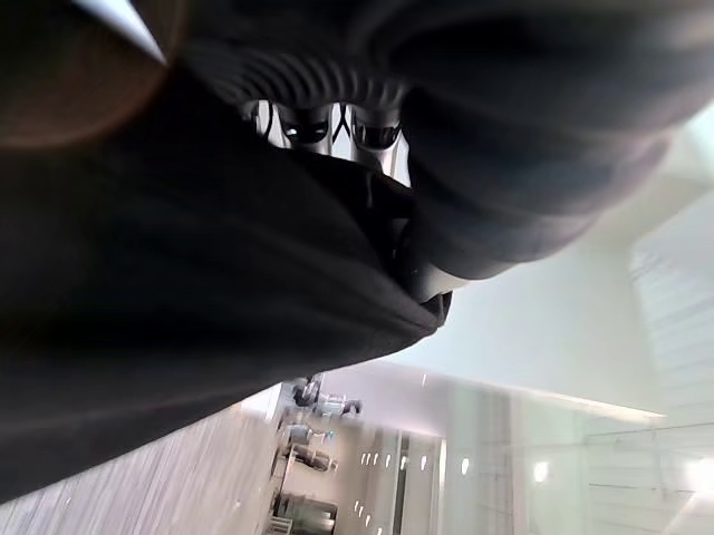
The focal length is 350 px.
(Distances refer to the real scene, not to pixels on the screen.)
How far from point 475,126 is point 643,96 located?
0.104 ft

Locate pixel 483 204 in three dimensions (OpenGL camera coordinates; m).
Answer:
(0.032, 0.023, -0.095)

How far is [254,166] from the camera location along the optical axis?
109mm

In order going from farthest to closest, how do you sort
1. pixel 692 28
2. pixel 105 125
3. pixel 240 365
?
pixel 240 365 > pixel 105 125 > pixel 692 28

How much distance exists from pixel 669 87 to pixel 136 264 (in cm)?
13.5

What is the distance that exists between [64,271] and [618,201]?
0.494 feet

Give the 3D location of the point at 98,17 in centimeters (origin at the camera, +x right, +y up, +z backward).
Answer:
(-6.5, 6.6, -8.4)

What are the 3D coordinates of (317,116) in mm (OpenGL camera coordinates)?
(-21, 76, -154)

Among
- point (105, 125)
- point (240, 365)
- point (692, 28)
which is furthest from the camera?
point (240, 365)

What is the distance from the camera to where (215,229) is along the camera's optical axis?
0.108 meters

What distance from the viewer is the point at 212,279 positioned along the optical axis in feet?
0.366

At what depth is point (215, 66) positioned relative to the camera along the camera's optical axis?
0.352 feet

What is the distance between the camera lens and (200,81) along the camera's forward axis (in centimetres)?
10.0

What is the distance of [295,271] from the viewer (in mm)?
121

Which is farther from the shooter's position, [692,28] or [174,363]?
[174,363]

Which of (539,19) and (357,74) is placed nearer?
(539,19)

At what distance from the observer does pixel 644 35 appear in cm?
6.5

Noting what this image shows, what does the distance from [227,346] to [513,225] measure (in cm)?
9.9

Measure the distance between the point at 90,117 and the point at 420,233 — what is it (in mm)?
97

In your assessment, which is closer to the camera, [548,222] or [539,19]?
[539,19]

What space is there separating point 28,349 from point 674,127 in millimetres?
167

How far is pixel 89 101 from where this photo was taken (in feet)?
0.285

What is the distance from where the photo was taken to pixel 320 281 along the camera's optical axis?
12.6cm
